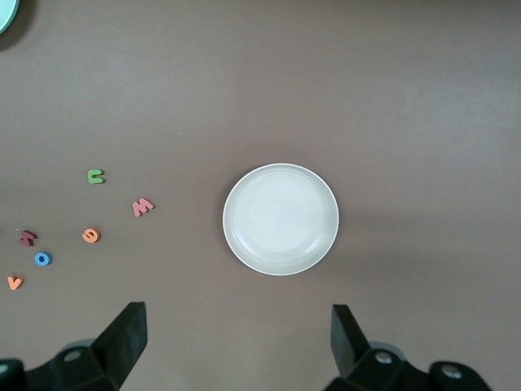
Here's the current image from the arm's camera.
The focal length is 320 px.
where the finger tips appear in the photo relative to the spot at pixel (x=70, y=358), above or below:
above
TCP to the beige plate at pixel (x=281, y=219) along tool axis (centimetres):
39
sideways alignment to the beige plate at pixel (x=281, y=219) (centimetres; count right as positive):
5
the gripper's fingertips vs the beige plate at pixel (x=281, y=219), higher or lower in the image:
lower
